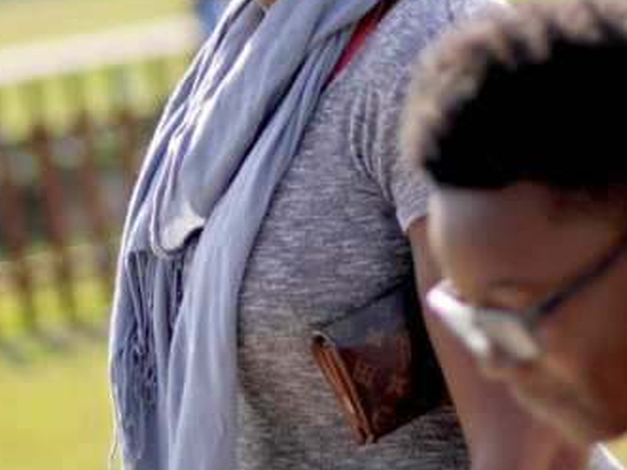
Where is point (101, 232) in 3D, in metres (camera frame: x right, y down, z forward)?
(-1.28, -0.02, 13.96)

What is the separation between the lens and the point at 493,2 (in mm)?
2602

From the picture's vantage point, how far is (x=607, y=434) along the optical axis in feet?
6.11

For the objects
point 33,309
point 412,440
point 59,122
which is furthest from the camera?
point 59,122

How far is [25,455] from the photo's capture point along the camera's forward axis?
10186 mm

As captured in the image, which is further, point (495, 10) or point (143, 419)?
point (143, 419)

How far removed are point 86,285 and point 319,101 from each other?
12070 mm

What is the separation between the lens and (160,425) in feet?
9.97

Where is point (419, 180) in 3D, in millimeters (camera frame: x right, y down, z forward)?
(115, -59, 2509)

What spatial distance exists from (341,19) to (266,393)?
45cm

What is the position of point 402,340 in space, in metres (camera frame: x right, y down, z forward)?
(0.10, 0.12, 2.57)

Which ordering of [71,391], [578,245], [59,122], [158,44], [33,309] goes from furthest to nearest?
[158,44] → [59,122] → [33,309] → [71,391] → [578,245]

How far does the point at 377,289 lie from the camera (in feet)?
8.63

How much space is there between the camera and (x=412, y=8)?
8.79 ft

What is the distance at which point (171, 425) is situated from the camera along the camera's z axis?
9.44 ft

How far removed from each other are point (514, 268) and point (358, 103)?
820 mm

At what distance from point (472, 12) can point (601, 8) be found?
2.40 feet

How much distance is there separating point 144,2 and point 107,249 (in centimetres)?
3127

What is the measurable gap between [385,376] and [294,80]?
388 mm

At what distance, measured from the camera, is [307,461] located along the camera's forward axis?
9.01 feet

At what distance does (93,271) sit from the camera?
1441 centimetres

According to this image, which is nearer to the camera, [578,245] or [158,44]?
[578,245]
